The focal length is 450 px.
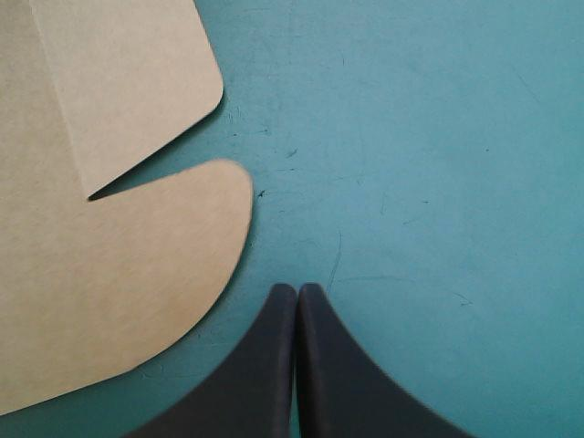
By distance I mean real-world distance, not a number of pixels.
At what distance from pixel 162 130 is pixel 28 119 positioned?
84 mm

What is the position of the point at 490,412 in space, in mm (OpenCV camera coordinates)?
(112, 121, 255)

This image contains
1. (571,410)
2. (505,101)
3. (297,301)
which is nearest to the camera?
(297,301)

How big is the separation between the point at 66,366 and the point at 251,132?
0.17 metres

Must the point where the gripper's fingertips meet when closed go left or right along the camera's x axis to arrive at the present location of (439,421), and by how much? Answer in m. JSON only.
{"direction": "right", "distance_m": 0.020}

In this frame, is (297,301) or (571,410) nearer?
(297,301)

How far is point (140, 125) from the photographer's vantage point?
0.29m

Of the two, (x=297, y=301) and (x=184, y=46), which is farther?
(x=184, y=46)

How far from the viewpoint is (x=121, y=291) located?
0.870ft

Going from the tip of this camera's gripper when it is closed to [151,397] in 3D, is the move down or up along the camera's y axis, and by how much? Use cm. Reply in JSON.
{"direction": "down", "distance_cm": 8.0}

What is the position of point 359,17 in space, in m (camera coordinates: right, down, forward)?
(0.046, -0.121, 0.305)

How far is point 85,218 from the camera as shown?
0.27 metres

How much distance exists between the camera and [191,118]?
0.29 metres

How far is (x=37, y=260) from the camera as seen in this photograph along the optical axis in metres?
0.27

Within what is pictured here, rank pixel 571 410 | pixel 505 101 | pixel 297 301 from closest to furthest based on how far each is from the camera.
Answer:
pixel 297 301 < pixel 571 410 < pixel 505 101

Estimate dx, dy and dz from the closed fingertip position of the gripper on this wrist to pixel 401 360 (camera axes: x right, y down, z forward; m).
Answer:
(0.062, 0.061, 0.138)

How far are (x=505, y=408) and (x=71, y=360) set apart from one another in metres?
0.24

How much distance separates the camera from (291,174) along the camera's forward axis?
0.28 meters

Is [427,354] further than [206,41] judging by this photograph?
No

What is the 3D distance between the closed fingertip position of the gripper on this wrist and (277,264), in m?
0.15

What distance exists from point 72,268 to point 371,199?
0.602 ft

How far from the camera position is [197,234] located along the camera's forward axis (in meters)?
0.27

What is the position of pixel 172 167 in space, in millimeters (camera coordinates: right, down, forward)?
(-74, -19, 282)

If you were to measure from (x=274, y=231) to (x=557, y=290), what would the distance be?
0.17 metres

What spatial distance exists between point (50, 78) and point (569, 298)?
34.7 cm

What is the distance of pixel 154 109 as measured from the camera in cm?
28.9

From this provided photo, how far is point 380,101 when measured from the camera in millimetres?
293
